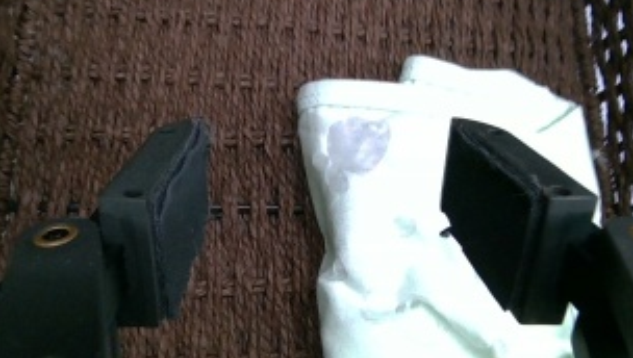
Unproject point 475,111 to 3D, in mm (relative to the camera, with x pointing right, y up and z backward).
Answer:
(66, 28, -190)

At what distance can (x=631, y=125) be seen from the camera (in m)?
0.201

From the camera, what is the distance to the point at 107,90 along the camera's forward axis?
0.567 ft

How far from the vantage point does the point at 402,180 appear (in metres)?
0.172

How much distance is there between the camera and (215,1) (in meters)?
0.190

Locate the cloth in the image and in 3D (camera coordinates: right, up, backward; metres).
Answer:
(419, 257), at (0.037, -0.028, -0.168)

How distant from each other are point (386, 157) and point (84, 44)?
127mm

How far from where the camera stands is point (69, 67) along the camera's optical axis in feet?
0.561

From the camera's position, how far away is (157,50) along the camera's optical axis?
0.587 ft

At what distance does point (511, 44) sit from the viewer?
217mm

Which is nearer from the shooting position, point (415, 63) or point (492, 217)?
point (492, 217)

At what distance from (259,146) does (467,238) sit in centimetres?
10.4

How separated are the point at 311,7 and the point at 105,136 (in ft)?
0.340

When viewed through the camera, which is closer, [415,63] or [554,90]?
[415,63]

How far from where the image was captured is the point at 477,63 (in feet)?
0.690

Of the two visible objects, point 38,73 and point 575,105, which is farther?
point 575,105

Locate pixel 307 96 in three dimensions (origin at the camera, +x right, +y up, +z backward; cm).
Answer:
(-0.4, 3.2, -17.6)

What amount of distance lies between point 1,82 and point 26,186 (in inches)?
1.54
